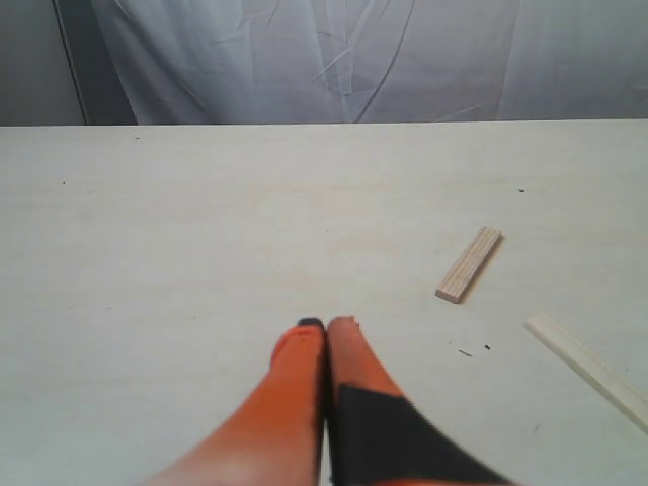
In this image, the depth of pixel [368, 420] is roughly 2.9 in.
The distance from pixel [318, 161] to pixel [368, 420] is 20.5 in.
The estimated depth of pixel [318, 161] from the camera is 23.1 in.
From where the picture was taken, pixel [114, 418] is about 11.9 in away.
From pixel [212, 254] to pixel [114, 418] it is 6.4 in.
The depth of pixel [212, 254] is 17.2 in.
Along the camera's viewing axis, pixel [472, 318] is 14.9 in out.
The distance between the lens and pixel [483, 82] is 31.2 in.
